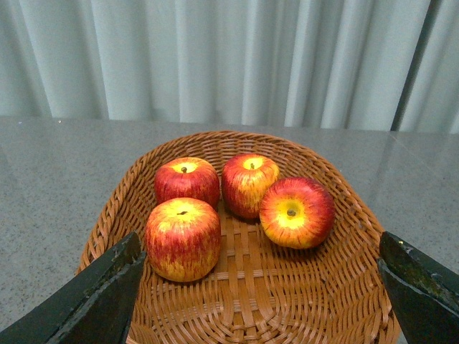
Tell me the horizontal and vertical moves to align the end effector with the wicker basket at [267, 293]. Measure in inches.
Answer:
right by 1.0 inches, down by 5.7 inches
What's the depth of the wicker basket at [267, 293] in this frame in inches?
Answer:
9.9 inches
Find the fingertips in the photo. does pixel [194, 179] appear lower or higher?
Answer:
higher
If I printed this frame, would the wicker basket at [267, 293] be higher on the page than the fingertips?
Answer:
no
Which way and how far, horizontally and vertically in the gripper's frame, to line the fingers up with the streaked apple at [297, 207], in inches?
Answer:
right by 2.1 inches, down by 3.4 inches
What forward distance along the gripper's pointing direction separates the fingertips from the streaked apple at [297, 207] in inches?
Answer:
5.3 inches
